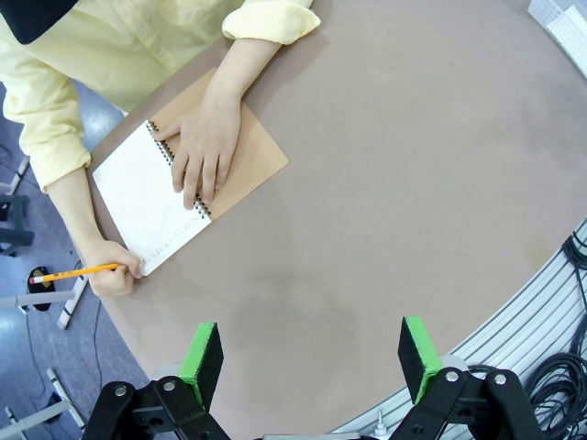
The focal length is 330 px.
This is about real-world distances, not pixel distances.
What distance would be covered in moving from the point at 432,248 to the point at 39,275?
1.91 meters

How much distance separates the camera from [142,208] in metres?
0.48

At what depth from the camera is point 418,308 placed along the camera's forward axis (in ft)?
1.35

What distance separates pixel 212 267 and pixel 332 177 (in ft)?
0.69

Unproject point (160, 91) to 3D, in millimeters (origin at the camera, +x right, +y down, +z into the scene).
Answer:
(-221, -222, 492)

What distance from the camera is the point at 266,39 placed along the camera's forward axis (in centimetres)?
41.1

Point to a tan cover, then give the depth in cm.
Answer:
(243, 151), 46.2 cm

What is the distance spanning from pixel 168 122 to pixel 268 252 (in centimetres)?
26.0

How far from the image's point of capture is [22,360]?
1558mm

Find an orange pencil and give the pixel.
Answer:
(78,271)

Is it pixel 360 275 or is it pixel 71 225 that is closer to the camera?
pixel 360 275

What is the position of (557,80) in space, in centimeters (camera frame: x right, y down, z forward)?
(44.2, -24.2, 38.8)

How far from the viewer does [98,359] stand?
1439 mm

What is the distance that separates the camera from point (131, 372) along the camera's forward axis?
1.41 m

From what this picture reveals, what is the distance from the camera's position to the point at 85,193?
47.8 centimetres

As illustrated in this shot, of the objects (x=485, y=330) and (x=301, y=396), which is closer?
(x=301, y=396)

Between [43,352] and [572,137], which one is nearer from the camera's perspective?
[572,137]

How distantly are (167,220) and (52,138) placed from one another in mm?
257

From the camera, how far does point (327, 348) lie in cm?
42.7
